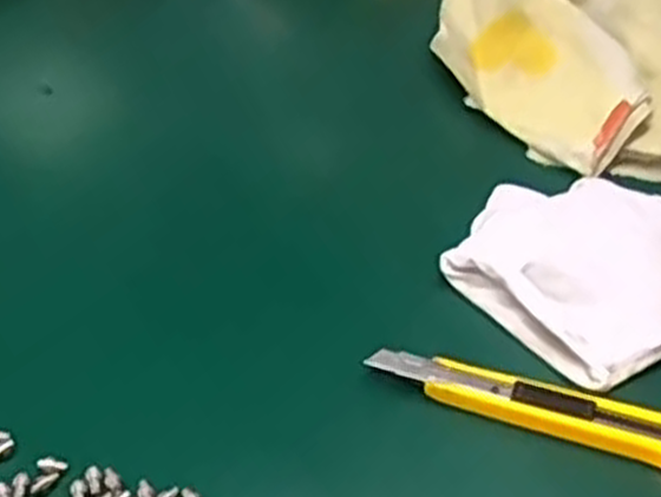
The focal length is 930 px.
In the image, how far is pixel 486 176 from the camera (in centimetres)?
49.2

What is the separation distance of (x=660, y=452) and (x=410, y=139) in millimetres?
263

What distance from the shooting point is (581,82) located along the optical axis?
480 mm

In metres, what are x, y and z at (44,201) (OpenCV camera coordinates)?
(-0.235, -0.039, 0.759)

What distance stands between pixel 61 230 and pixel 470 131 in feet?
1.256

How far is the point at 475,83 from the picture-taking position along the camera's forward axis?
494 millimetres

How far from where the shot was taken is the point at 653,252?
40.0 centimetres

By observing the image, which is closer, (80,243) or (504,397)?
(504,397)

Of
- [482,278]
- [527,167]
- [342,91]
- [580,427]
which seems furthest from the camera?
[342,91]

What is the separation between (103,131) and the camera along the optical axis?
2.553 ft

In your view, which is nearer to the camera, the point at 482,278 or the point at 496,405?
the point at 496,405

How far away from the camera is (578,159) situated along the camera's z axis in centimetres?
46.0

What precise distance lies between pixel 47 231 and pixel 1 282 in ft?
0.175

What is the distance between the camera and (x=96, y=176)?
78.1 cm

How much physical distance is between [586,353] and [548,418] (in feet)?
0.121

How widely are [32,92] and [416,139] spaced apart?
1.244 ft

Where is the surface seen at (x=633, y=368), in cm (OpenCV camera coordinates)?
(11.5, 4.6, 36.1)

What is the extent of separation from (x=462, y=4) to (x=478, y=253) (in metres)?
0.193

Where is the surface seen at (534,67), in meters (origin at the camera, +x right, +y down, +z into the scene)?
(0.109, -0.096, 0.496)

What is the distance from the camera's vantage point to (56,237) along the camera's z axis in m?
0.743

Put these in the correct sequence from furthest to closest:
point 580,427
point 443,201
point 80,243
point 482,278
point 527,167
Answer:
point 80,243, point 443,201, point 527,167, point 482,278, point 580,427

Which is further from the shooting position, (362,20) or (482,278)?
(362,20)

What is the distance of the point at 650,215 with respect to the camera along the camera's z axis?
0.407 meters
